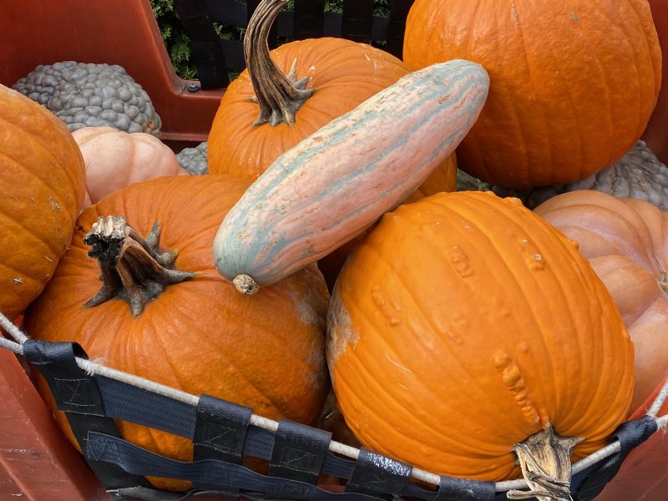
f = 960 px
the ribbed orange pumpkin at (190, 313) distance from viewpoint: 1058 millimeters
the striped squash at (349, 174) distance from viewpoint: 1040 millimeters
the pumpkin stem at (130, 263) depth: 1042 millimeters
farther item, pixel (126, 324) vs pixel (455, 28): pixel (455, 28)
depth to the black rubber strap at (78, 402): 1028 millimeters
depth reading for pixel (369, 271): 1070 millimeters
